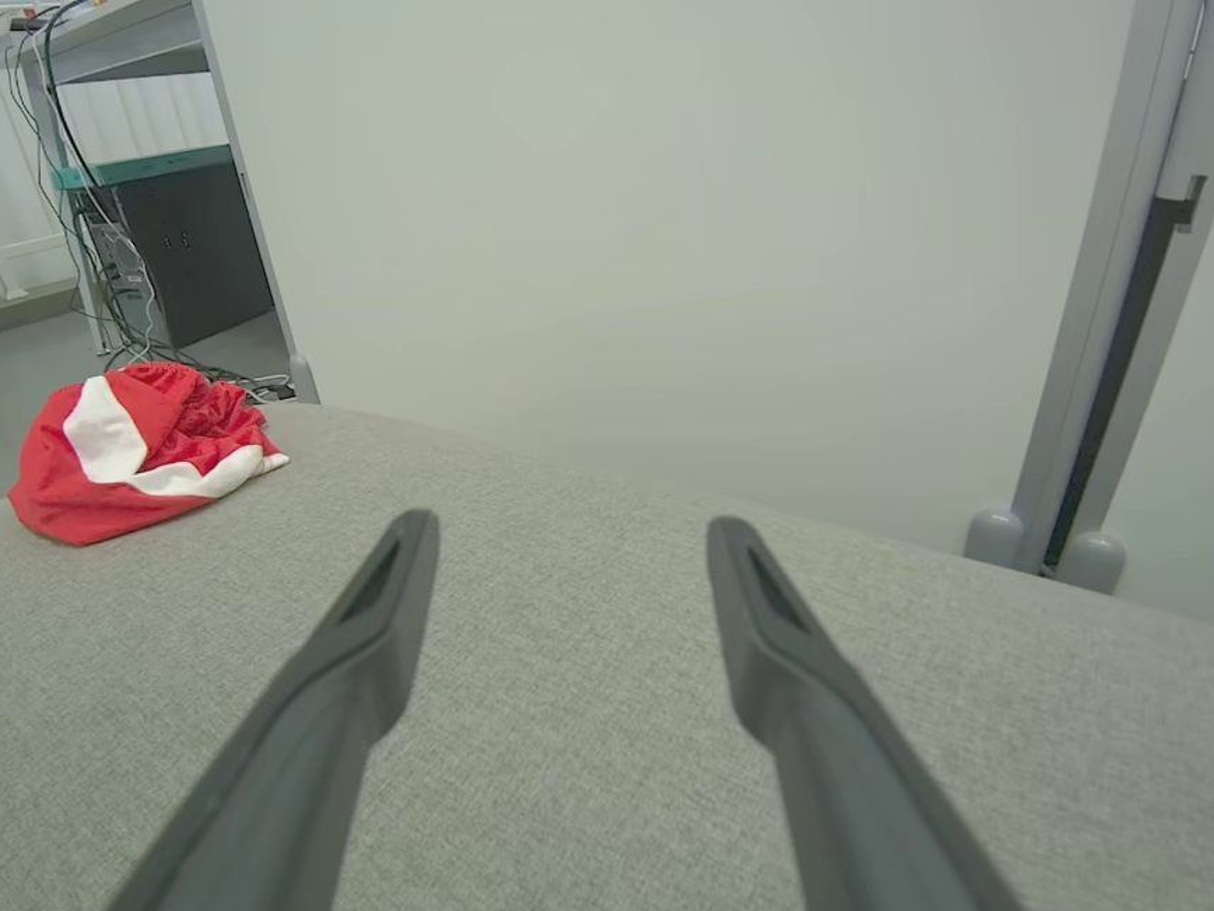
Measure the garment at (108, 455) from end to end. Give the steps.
Real size ≈ 16.6 cm
Opposite edges: (8, 494), (246, 403)
Size in the image = sqrt((246 - 8)^2 + (494 - 403)^2) = 255 px
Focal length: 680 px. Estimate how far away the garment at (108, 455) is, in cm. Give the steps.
Distance = focal length * real size / size in the image = 680 * 16.6 / 255 = 44.3 cm
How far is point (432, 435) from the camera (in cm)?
51.0
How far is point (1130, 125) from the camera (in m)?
0.407
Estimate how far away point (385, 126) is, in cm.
75.4
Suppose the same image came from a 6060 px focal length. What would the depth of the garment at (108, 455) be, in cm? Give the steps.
Distance = focal length * real size / size in the image = 6060 * 16.6 / 255 = 394.5 cm
